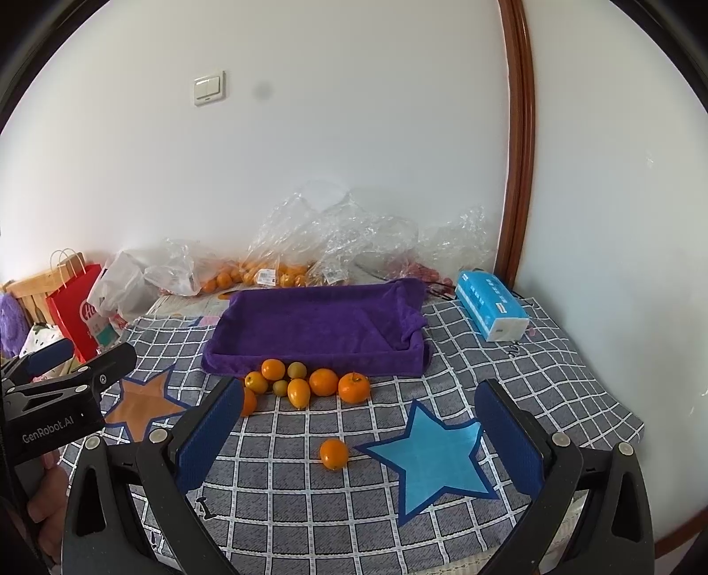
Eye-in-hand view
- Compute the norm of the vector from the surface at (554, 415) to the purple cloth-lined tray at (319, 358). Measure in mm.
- about 352 millimetres
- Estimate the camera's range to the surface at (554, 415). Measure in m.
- about 0.287 metres
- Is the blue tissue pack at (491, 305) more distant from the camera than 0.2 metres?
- yes
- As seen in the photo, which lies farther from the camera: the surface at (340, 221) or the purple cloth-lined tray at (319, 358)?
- the surface at (340, 221)
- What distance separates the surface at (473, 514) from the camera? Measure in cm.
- about 20.6 centimetres
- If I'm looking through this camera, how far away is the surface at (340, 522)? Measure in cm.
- about 20.9 centimetres
